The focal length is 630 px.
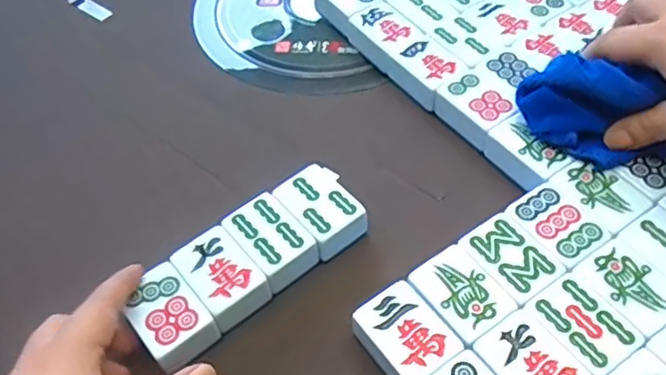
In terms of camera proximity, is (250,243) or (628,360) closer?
(628,360)

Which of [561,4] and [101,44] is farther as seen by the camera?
[101,44]

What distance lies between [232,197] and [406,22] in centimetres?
19.7

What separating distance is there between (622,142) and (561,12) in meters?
0.150

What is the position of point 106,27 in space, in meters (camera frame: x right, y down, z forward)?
(-0.204, -0.144, 0.562)

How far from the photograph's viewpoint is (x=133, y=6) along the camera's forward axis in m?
0.588

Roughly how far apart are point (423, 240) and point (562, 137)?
4.32 inches

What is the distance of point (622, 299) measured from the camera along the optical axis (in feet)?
1.105

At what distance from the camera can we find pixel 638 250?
35.4 cm

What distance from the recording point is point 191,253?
1.225ft

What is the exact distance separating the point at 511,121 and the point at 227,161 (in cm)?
20.1

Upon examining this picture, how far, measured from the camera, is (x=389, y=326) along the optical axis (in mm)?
338

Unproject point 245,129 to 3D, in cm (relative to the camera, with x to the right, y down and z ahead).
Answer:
(-6.6, -4.4, 47.3)

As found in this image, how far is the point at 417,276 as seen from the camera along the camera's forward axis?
1.163ft

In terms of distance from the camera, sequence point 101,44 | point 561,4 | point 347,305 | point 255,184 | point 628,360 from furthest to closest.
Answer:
1. point 101,44
2. point 561,4
3. point 255,184
4. point 347,305
5. point 628,360

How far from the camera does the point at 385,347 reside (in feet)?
1.083

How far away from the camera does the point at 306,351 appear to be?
359mm

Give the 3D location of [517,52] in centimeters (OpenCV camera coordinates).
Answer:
(13.7, -10.0, 46.3)

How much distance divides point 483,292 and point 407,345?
53 millimetres

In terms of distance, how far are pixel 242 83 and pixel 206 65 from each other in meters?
0.041

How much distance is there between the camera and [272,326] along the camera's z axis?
0.371 m

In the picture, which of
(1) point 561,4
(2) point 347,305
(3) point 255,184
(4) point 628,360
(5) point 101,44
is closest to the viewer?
(4) point 628,360

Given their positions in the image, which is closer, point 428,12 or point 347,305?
point 347,305
